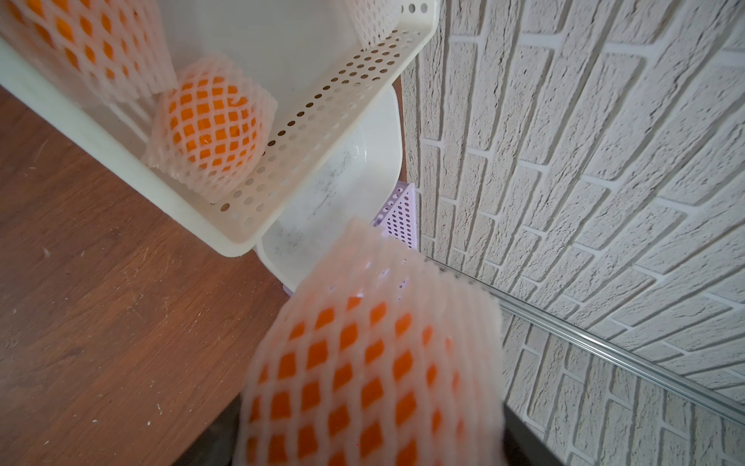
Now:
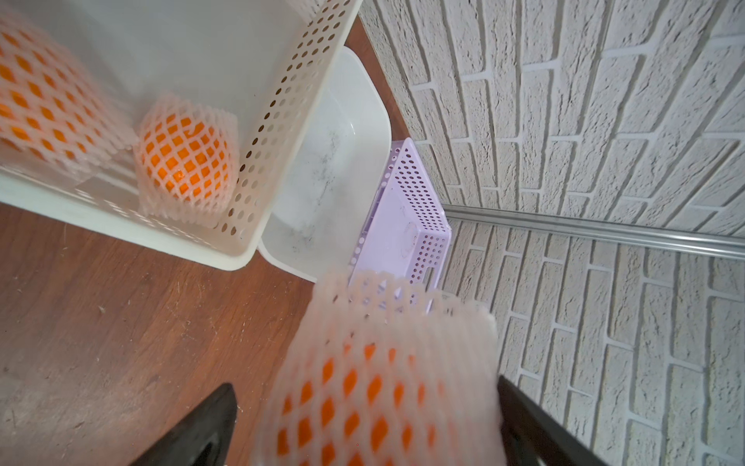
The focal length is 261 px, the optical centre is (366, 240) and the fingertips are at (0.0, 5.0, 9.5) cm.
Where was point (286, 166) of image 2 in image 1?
[314, 169]
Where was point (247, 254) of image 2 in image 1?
[248, 243]
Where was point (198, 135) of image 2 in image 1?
[240, 107]
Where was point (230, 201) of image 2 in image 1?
[241, 183]
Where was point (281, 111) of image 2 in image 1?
[318, 115]
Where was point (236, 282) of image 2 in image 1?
[208, 266]
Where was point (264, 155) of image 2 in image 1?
[290, 151]
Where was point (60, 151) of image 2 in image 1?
[100, 67]
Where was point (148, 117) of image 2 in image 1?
[193, 69]
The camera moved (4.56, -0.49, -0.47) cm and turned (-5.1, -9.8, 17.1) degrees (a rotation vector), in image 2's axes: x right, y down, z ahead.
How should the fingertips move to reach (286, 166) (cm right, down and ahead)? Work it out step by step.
Match in image 1: (314, 169)
Lens distortion: small
With the camera's turn undone = (314, 169) rotated by (5.1, 9.8, -17.1) degrees = (336, 158)
Parallax in x = 336 - 286 = 50 px
Pixels from centre = 336 - 366 = -30 px
Depth = (focal length * move right - pixels from centre * move ahead) / parallax = (261 * 4.56 - (-30) * (-0.47)) / 50 = (1190.16 - 14.1) / 50 = 1176.06 / 50 = 23.5 cm
Right of the camera: about -7.2 cm
Down from the camera: about -6.3 cm
From the fingertips = (right, down, depth) - fingertips = (-7.2, -6.3, 23.5) - (0.0, 5.0, 9.5) = (-7.2, -11.3, 14.0) cm
Would closing now pinch that exact spot? no
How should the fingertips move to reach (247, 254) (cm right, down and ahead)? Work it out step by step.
Match in image 1: (248, 243)
Lens distortion: small
With the camera's turn undone = (248, 243) rotated by (5.1, 9.8, -17.1) degrees = (300, 247)
Parallax in x = 300 - 247 = 53 px
Pixels from centre = 300 - 366 = -66 px
Depth = (focal length * move right - pixels from centre * move ahead) / parallax = (261 * 4.56 - (-66) * (-0.47)) / 53 = (1190.16 - 31.02) / 53 = 1159.14 / 53 = 21.9 cm
Right of the camera = (x - centre x) * depth / focal length = (247 - 366) * 21.9 / 261 = -10.0 cm
Down from the camera = (y - centre y) * depth / focal length = (254 - 240) * 21.9 / 261 = 1.2 cm
From the fingertips = (right, down, depth) - fingertips = (-10.0, 1.2, 21.9) - (0.0, 5.0, 9.5) = (-10.0, -3.8, 12.4) cm
Would closing now pinch that exact spot? no
